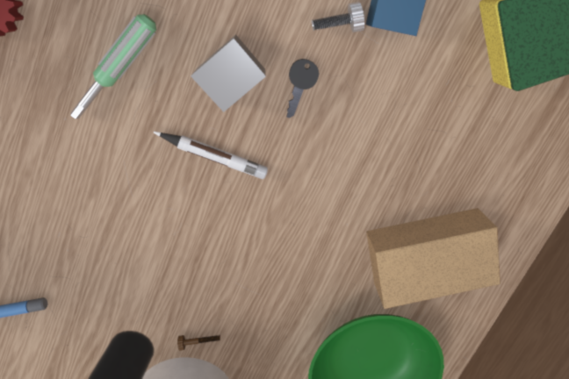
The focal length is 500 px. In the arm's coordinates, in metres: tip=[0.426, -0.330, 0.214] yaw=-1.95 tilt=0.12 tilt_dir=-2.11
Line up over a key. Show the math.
Key: pixel (301, 82)
Spot straight below the gripper: (289, 92)
Gap right in the picture ≈ 0.009 m
Gap up in the picture ≈ 0.008 m
Picture right, in the arm's axes = (cos(yaw), sin(yaw)) = (cos(-1.95), sin(-1.95)) = (-0.370, -0.929)
Picture up, in the arm's axes = (-sin(yaw), cos(yaw)) = (0.929, -0.370)
Move = gap right × picture right + gap up × picture up = 0.009 × (-0.370, -0.929) + 0.008 × (0.929, -0.370) = (0.004, -0.011) m
Goal = tip + move = (0.426, -0.330) + (0.004, -0.011) = (0.430, -0.341) m
Length of the move = √(0.004² + (-0.011)²) = 0.012 m
Lined up before moving (within 0.02 m)? 0.012 < 0.02, so yes
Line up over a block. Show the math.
Block: pixel (229, 73)
Spot straight below the gripper: (289, 92)
Gap right in the picture ≈ -0.040 m
Gap up in the picture ≈ 0.020 m
Picture right, in the arm's axes = (cos(yaw), sin(yaw)) = (cos(-1.95), sin(-1.95)) = (-0.370, -0.929)
Picture up, in the arm's axes = (-sin(yaw), cos(yaw)) = (0.929, -0.370)
Move = gap right × picture right + gap up × picture up = -0.040 × (-0.370, -0.929) + 0.020 × (0.929, -0.370) = (0.033, 0.030) m
Goal = tip + move = (0.426, -0.330) + (0.033, 0.030) = (0.459, -0.300) m
Length of the move = √(0.033² + 0.030²) = 0.045 m
Lined up before moving (within 0.02 m)? 0.045 ≥ 0.02, so no
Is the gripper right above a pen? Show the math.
Pen: pixel (215, 154)
Spot straight below the gripper: (289, 92)
Gap right in the picture ≈ -0.055 m
Gap up in the picture ≈ -0.042 m
Picture right, in the arm's axes = (cos(yaw), sin(yaw)) = (cos(-1.95), sin(-1.95)) = (-0.370, -0.929)
Picture up, in the arm's axes = (-sin(yaw), cos(yaw)) = (0.929, -0.370)
Move = gap right × picture right + gap up × picture up = -0.055 × (-0.370, -0.929) + (-0.042) × (0.929, -0.370) = (-0.019, 0.067) m
Goal = tip + move = (0.426, -0.330) + (-0.019, 0.067) = (0.407, -0.263) m
Length of the move = √((-0.019)² + 0.067²) = 0.070 m
Lined up (within 0.02 m)? 0.070 ≥ 0.02, so no
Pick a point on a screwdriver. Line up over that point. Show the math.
Screwdriver: pixel (118, 59)
Spot straight below the gripper: (289, 92)
Gap right in the picture ≈ -0.113 m
Gap up in the picture ≈ 0.028 m
Picture right, in the arm's axes = (cos(yaw), sin(yaw)) = (cos(-1.95), sin(-1.95)) = (-0.370, -0.929)
Picture up, in the arm's axes = (-sin(yaw), cos(yaw)) = (0.929, -0.370)
Move = gap right × picture right + gap up × picture up = -0.113 × (-0.370, -0.929) + 0.028 × (0.929, -0.370) = (0.068, 0.095) m
Goal = tip + move = (0.426, -0.330) + (0.068, 0.095) = (0.494, -0.235) m
Length of the move = √(0.068² + 0.095²) = 0.117 m
Lined up before moving (within 0.02 m)? 0.117 ≥ 0.02, so no
